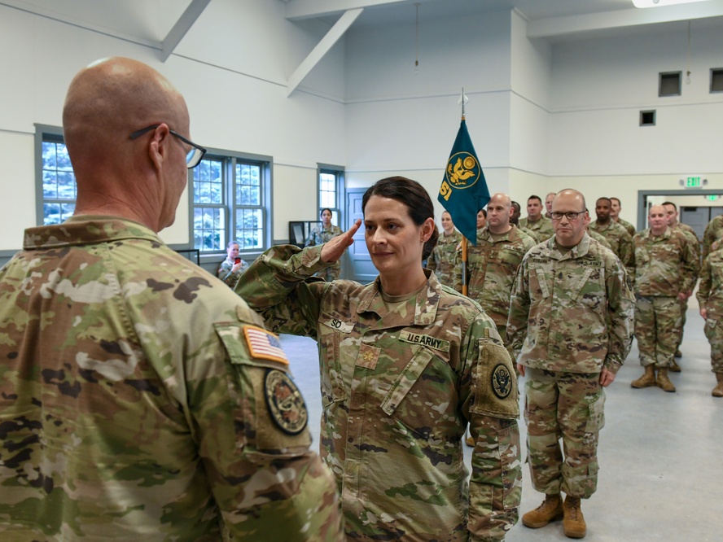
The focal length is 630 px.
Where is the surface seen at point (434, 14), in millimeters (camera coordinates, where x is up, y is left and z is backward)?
(4637, -1313, -11446)

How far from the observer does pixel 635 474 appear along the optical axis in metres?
4.06

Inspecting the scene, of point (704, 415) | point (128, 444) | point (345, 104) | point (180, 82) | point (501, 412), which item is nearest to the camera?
point (128, 444)

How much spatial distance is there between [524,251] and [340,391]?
3.25 m

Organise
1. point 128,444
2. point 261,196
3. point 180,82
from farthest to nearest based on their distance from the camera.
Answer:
point 261,196 > point 180,82 > point 128,444

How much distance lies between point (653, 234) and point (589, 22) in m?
6.35

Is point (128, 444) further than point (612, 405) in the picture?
No

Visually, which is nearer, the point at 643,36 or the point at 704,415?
the point at 704,415

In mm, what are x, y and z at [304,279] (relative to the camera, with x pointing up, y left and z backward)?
(-26, 171, -1907)

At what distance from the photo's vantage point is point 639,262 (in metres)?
6.65

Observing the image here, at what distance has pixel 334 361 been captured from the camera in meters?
1.83

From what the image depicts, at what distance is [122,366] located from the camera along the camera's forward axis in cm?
86

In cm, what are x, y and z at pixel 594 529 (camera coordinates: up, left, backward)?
(-136, -122, -335)

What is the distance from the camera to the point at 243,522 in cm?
88

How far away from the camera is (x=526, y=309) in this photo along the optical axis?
12.0 ft

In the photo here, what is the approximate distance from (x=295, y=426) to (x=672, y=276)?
636cm

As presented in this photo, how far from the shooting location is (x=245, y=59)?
971 cm

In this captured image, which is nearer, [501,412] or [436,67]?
[501,412]

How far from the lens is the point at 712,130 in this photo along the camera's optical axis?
11.7m

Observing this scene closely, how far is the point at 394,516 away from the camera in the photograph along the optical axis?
5.51 ft

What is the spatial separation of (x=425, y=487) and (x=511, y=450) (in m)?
0.24

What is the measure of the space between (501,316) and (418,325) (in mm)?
3164

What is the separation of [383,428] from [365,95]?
1128cm
